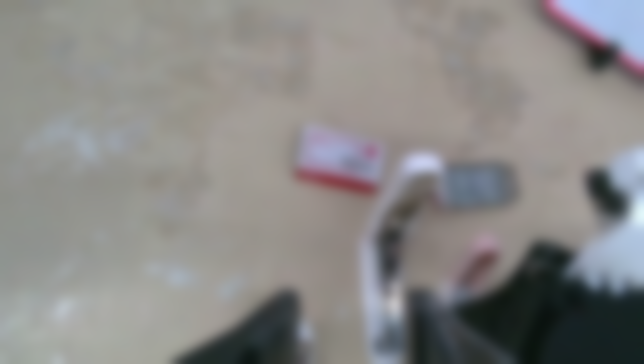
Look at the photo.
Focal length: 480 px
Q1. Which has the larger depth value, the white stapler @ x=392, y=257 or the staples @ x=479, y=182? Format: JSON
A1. {"estimate": "staples"}

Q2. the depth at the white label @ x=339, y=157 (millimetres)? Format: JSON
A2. {"estimate_mm": 398}

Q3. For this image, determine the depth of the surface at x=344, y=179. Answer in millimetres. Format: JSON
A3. {"estimate_mm": 396}

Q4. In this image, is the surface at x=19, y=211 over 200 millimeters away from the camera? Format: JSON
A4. {"estimate": true}

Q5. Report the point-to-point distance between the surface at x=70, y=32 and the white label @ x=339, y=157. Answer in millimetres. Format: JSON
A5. {"estimate_mm": 221}

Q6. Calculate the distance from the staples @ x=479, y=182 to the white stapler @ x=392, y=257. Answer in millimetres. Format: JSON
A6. {"estimate_mm": 126}

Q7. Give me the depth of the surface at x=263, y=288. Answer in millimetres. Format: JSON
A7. {"estimate_mm": 371}

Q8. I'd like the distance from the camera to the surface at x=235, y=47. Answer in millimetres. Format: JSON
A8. {"estimate_mm": 422}

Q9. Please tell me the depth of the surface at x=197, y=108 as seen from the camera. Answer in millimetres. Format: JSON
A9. {"estimate_mm": 399}

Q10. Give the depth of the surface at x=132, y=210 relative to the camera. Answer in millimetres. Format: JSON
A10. {"estimate_mm": 366}

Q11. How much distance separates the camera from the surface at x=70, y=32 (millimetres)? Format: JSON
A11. {"estimate_mm": 394}

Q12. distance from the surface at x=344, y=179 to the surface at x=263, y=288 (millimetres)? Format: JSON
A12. {"estimate_mm": 107}

